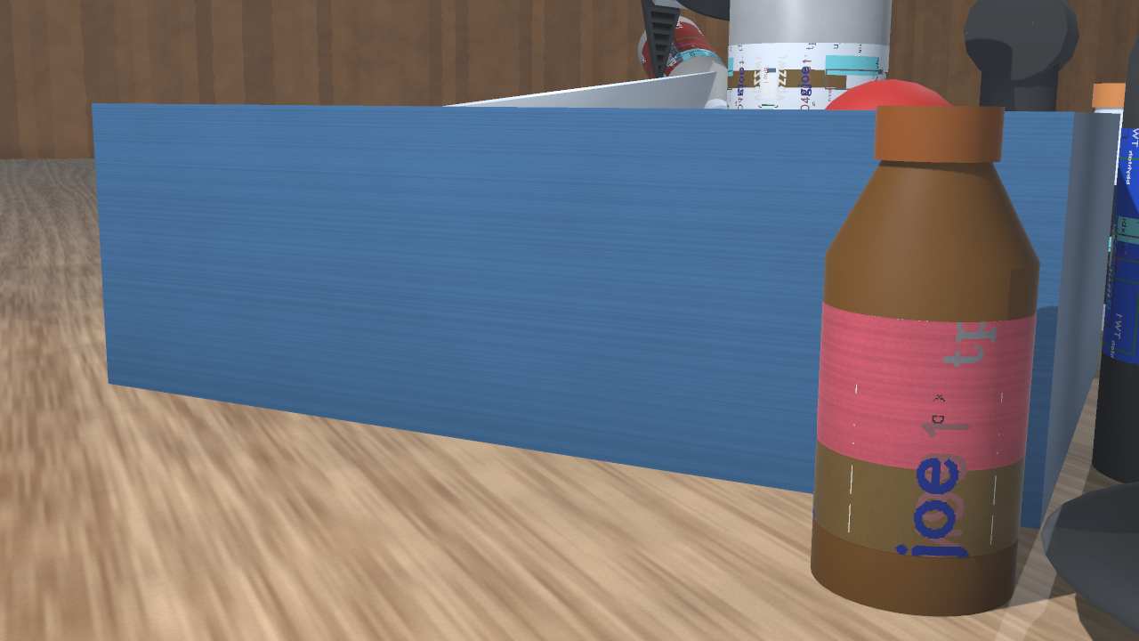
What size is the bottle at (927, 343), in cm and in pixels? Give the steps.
Physical span ≈ 12.1 cm
Edge pixels: (912, 614), (941, 106)
Apparent span = sqrt((941 - 912)^2 + (614 - 106)^2) = 509 px
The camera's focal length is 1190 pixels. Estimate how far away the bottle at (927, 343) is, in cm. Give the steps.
Distance = focal length * physical span / apparent span = 1190 * 12.1 / 509 = 28.3 cm
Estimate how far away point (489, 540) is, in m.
0.333
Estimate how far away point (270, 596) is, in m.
0.293
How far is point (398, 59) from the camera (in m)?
2.961
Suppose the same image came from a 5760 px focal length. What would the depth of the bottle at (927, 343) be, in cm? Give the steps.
Distance = focal length * physical span / apparent span = 5760 * 12.1 / 509 = 136.9 cm
